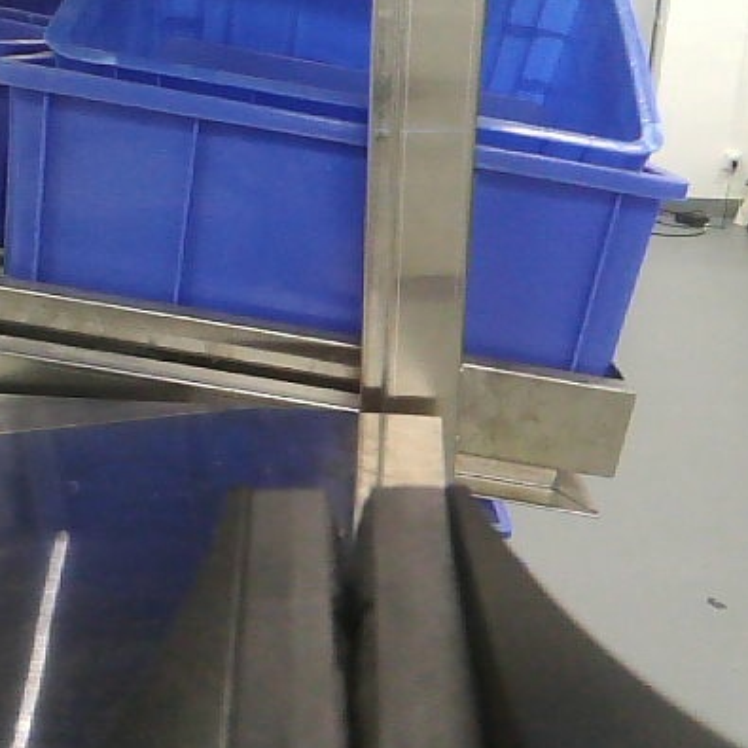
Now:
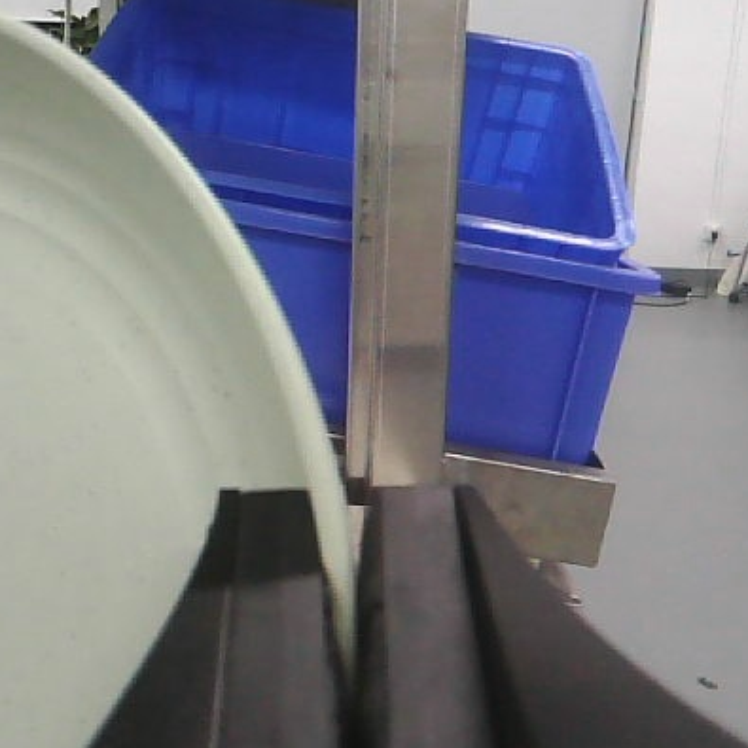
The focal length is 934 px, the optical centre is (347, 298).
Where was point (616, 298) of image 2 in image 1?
[641, 203]
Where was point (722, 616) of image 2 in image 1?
[733, 538]
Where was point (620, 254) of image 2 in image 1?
[646, 159]
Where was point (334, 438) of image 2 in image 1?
[349, 348]
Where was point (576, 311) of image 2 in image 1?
[600, 216]
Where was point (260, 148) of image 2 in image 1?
[272, 57]
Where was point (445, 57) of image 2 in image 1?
out of view
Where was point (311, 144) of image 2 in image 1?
[325, 53]
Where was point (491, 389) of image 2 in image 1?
[510, 298]
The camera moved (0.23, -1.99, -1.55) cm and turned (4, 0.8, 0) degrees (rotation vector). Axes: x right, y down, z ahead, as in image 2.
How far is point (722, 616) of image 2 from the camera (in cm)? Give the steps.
Same point in image 1: (733, 538)
Lens distortion: small
With the camera's turn undone = (733, 538) rotated by (-4, -0.8, 0) degrees = (726, 607)
Parallax in y = 607 - 616 = -9 px, too small to triangulate
Estimated depth ~ 193.1 cm
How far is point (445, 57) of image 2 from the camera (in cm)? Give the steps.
Same point in image 1: out of view, so can't triangulate
Estimated depth ~ 57.3 cm
